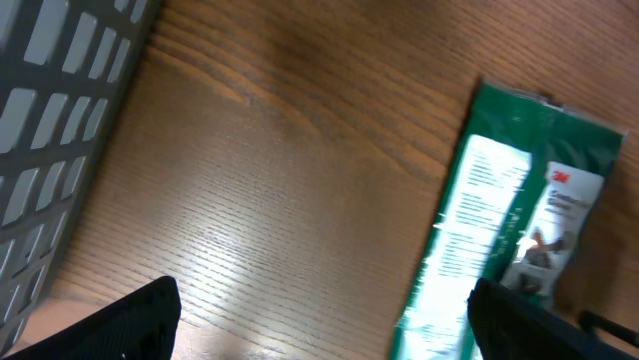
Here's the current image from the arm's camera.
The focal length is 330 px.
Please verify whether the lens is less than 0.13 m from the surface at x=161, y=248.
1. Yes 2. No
2
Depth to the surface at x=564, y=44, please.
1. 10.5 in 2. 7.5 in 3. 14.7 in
1
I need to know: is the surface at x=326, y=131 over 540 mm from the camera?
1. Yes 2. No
2
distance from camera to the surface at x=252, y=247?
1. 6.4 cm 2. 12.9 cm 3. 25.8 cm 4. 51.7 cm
3
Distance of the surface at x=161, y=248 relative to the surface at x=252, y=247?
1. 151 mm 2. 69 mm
2
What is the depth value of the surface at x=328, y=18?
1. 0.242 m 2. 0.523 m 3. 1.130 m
1
